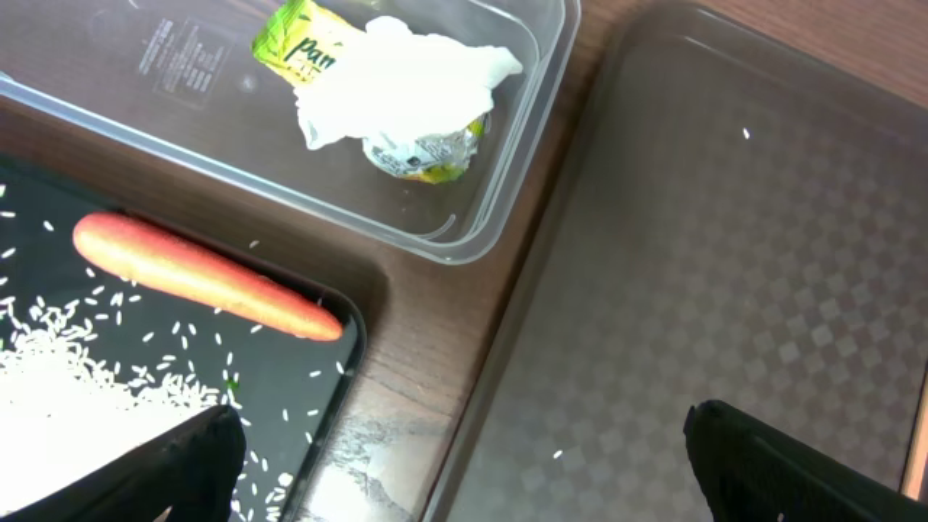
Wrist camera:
**real length of the carrot @ (x=139, y=253)? Round it.**
About 0.14 m

**Compute the depth of the carrot @ (x=139, y=253) in camera coordinates. Round it.**
About 0.23 m

**How about the carrot @ (x=139, y=253), does it exceed 0.013 m across? Write 1 for yes and 0 for no.**
1

